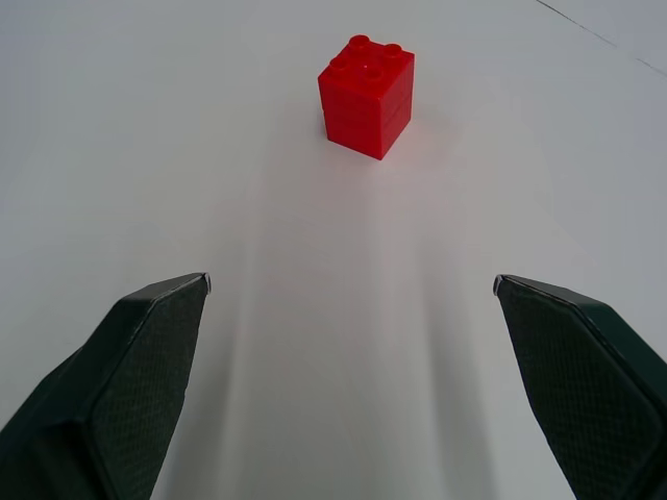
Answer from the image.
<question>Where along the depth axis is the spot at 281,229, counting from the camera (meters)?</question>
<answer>0.19</answer>
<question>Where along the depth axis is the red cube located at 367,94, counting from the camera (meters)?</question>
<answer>0.17</answer>
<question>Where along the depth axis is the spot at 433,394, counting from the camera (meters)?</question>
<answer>0.14</answer>
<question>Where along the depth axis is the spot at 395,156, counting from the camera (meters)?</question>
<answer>0.20</answer>
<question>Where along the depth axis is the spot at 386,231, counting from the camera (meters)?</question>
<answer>0.18</answer>
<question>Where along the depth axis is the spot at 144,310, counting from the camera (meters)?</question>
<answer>0.07</answer>
